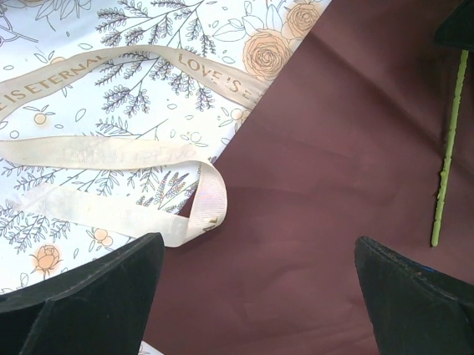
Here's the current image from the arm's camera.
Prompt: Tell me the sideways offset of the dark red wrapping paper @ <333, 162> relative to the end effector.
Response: 2.3 in to the right.

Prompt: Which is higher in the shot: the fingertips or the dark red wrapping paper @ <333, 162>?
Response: The dark red wrapping paper @ <333, 162>.

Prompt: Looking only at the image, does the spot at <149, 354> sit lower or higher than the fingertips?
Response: Lower.

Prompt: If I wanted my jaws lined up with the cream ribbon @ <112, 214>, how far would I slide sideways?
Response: 4.5 in to the left.

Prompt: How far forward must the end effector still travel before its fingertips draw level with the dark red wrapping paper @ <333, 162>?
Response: 4.5 in.

